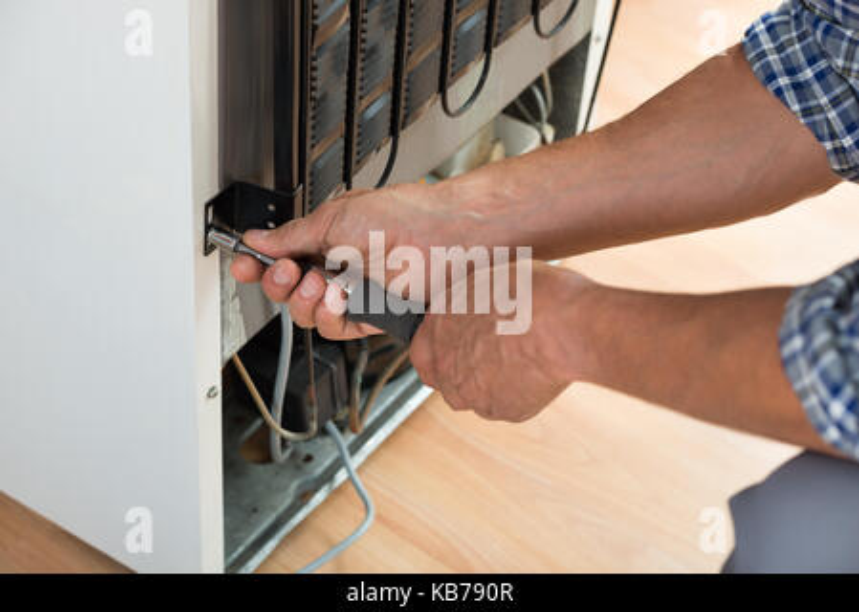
[request] please estimate depth for the screwdriver
Use inches. Number only.
[reply] 40.9
